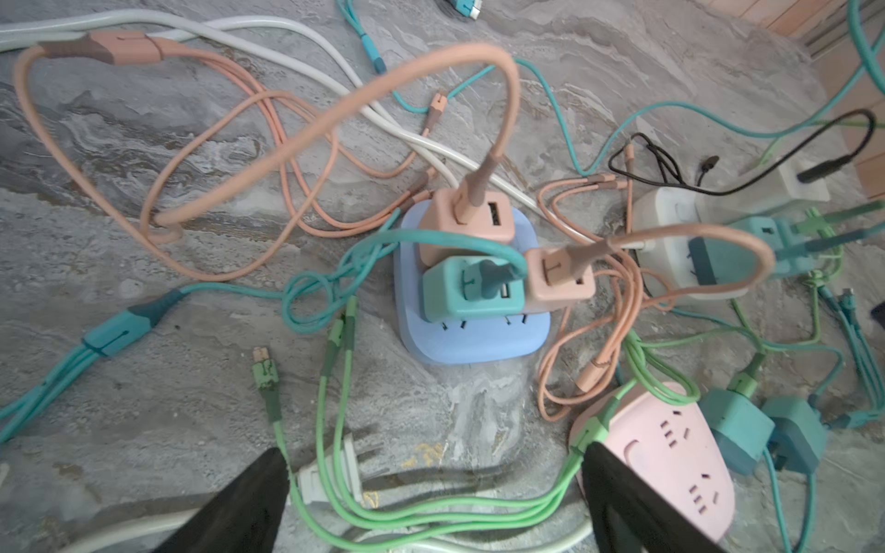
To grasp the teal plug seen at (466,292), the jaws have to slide right.
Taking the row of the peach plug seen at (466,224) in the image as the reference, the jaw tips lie below it.
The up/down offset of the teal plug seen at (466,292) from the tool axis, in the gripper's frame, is 25 millimeters up.
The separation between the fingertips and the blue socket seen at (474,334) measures 97 millimeters.
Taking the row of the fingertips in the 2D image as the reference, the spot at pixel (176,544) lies below it.
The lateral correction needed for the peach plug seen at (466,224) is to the right.
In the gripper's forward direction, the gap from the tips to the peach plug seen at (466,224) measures 79 millimeters.
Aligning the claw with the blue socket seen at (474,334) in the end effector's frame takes 26 millimeters right and 21 millimeters down.
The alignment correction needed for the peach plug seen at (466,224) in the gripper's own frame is 17 millimeters right and 46 millimeters up.
